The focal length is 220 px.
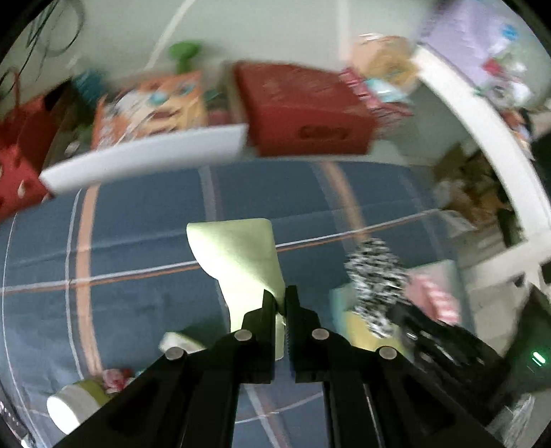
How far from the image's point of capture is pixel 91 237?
0.803 ft

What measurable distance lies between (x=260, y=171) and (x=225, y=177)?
6.2cm

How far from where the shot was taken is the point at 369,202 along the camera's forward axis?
40.0 cm

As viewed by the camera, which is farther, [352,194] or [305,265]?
[352,194]

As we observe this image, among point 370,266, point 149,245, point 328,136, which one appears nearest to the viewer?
point 370,266

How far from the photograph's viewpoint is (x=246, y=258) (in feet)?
0.414

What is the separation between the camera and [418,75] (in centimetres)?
49.0

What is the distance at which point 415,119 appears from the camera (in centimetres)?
87.9

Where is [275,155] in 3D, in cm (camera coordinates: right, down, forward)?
(-0.1, -15.6, 48.5)

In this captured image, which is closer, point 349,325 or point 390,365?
point 390,365

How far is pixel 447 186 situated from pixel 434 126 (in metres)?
0.651

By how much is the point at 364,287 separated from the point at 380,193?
29.1cm

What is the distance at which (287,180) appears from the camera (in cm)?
37.6

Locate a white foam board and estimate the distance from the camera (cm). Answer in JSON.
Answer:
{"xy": [142, 160], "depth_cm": 33.0}

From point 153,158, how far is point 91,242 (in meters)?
0.181

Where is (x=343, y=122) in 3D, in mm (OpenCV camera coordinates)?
(167, -254, 484)

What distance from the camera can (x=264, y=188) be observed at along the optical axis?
0.356 m

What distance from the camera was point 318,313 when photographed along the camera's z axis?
284 mm
